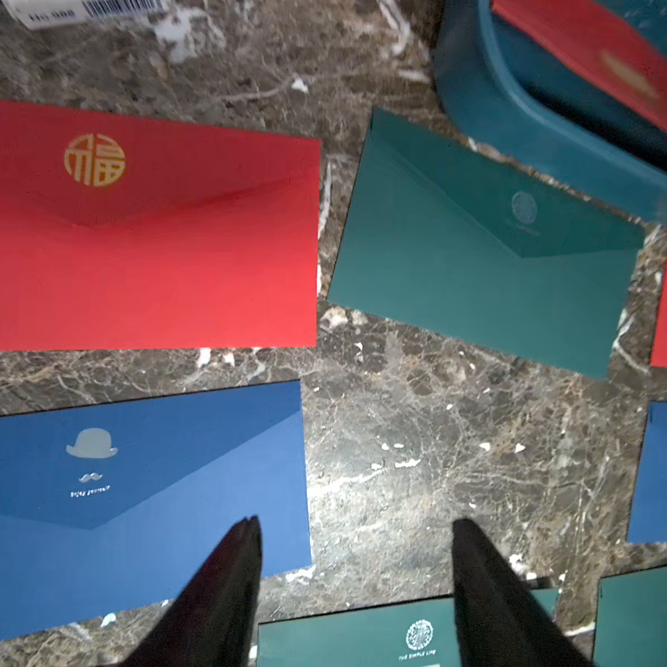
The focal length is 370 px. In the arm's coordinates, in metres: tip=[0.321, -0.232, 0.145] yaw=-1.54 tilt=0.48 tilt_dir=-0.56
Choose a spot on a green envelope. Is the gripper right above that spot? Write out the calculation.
Green envelope: pixel (477, 255)
Spot straight below the gripper: (285, 399)
Offset right in the image: about 0.126 m
Offset up in the image: about 0.081 m
Image right, in the arm's axes = (cos(yaw), sin(yaw)) = (cos(-1.54), sin(-1.54)) = (0.031, -1.000)
Image up, in the arm's axes = (-sin(yaw), cos(yaw)) = (1.000, 0.031)
Move = offset right * image right + offset up * image up = 0.126 * (0.031, -1.000) + 0.081 * (1.000, 0.031) = (0.085, -0.123) m
Goal = tip + move = (0.321, -0.232) + (0.085, -0.123) = (0.406, -0.355) m
Length of the move = sqrt(0.085^2 + (-0.123)^2) = 0.150 m
Lined up (within 0.02 m)? 0.150 >= 0.02, so no
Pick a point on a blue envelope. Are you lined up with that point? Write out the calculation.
Blue envelope: pixel (6, 526)
Spot straight below the gripper: (285, 399)
Offset right in the image: about -0.141 m
Offset up in the image: about -0.053 m
Image right, in the arm's axes = (cos(yaw), sin(yaw)) = (cos(-1.54), sin(-1.54)) = (0.031, -1.000)
Image up, in the arm's axes = (-sin(yaw), cos(yaw)) = (1.000, 0.031)
Move = offset right * image right + offset up * image up = -0.141 * (0.031, -1.000) + (-0.053) * (1.000, 0.031) = (-0.057, 0.139) m
Goal = tip + move = (0.321, -0.232) + (-0.057, 0.139) = (0.264, -0.093) m
Length of the move = sqrt((-0.057)^2 + 0.139^2) = 0.150 m
Lined up (within 0.02 m)? 0.150 >= 0.02, so no
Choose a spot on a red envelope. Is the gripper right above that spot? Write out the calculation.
Red envelope: pixel (21, 225)
Spot straight below the gripper: (285, 399)
Offset right in the image: about -0.125 m
Offset up in the image: about 0.089 m
Image right, in the arm's axes = (cos(yaw), sin(yaw)) = (cos(-1.54), sin(-1.54)) = (0.031, -1.000)
Image up, in the arm's axes = (-sin(yaw), cos(yaw)) = (1.000, 0.031)
Move = offset right * image right + offset up * image up = -0.125 * (0.031, -1.000) + 0.089 * (1.000, 0.031) = (0.085, 0.128) m
Goal = tip + move = (0.321, -0.232) + (0.085, 0.128) = (0.406, -0.104) m
Length of the move = sqrt(0.085^2 + 0.128^2) = 0.154 m
Lined up (within 0.02 m)? 0.154 >= 0.02, so no
